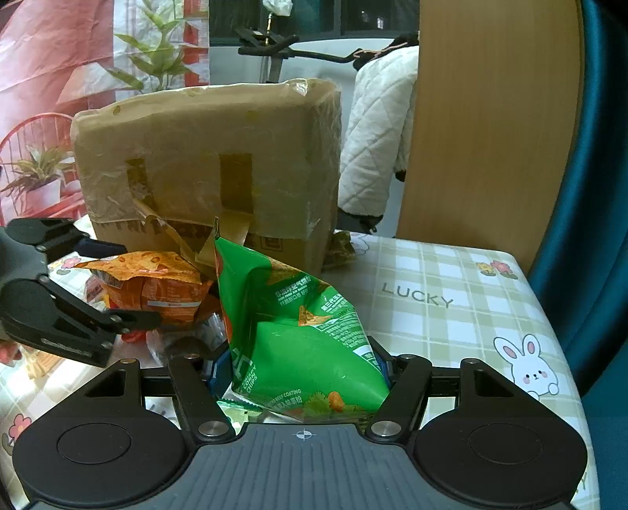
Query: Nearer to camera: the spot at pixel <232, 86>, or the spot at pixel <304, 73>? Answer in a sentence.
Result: I'd say the spot at pixel <232, 86>.
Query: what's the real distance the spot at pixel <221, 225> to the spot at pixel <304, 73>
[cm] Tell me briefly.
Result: Roughly 145.5 cm in a straight line.
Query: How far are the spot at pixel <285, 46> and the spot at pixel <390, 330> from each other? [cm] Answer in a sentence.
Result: The distance is about 93.6 cm.
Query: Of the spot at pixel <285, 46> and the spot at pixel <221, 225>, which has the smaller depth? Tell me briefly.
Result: The spot at pixel <221, 225>, I think.
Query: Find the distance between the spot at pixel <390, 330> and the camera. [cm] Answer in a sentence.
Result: The depth is 29.5 cm.
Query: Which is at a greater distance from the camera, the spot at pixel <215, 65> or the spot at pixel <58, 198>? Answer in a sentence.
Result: I think the spot at pixel <215, 65>.
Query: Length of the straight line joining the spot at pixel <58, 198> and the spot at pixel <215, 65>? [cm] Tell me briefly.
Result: About 106.9 cm.
